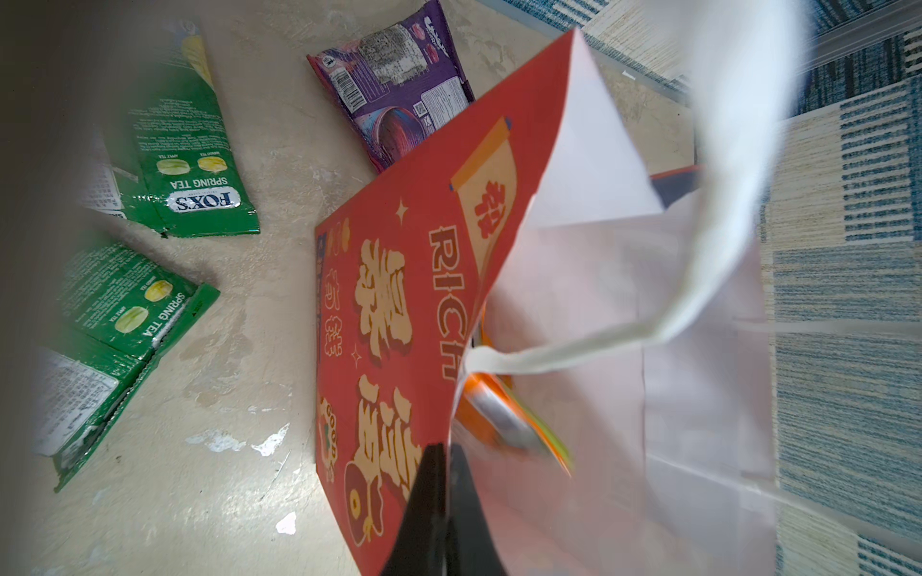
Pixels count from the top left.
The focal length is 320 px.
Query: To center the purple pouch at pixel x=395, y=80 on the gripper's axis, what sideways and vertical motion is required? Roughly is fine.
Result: 4 cm to the left, 11 cm up
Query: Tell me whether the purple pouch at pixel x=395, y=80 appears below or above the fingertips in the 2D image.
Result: above
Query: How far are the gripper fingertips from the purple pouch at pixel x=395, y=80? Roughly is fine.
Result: 32 cm
